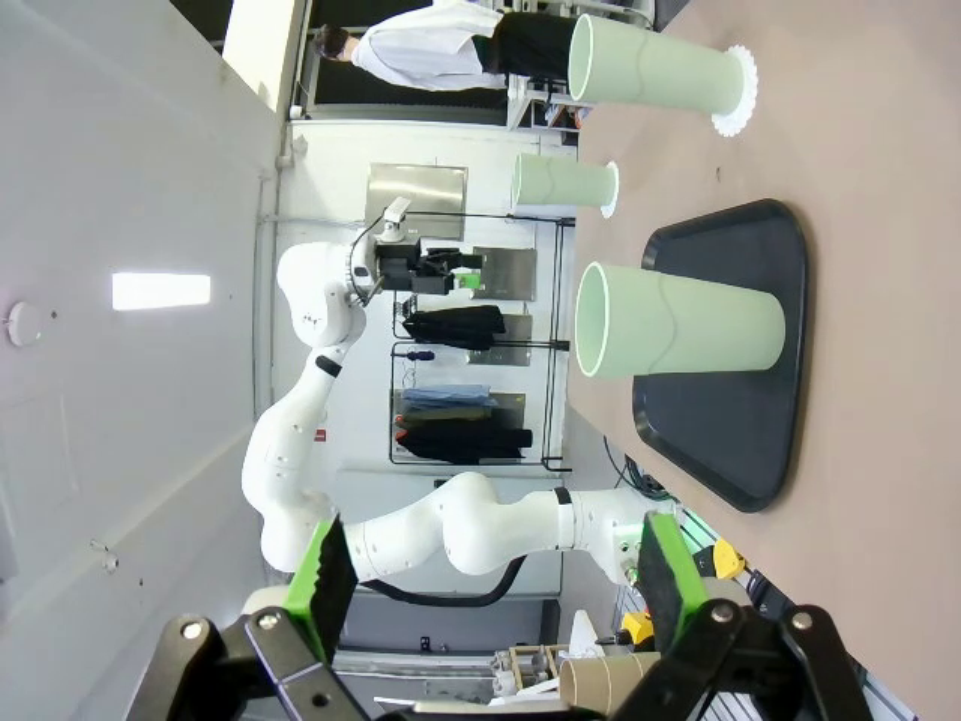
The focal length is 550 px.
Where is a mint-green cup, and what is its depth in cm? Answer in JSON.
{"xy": [641, 322], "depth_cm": 36.8}
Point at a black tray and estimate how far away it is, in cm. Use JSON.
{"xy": [723, 427], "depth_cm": 48.7}
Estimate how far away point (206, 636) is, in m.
0.090
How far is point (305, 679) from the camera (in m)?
0.083
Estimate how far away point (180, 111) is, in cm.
241.3
